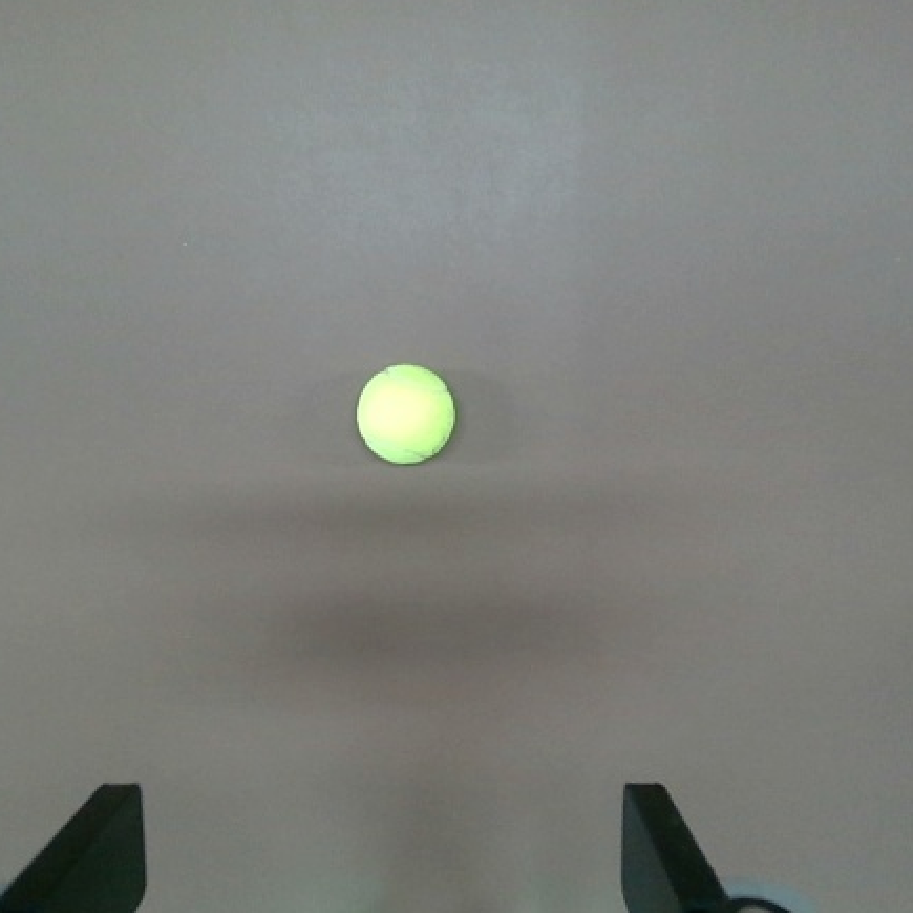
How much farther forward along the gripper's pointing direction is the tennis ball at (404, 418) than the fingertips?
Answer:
~14.7 in
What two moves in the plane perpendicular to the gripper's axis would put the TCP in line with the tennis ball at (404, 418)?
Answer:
0.5 in left, 3.0 in up
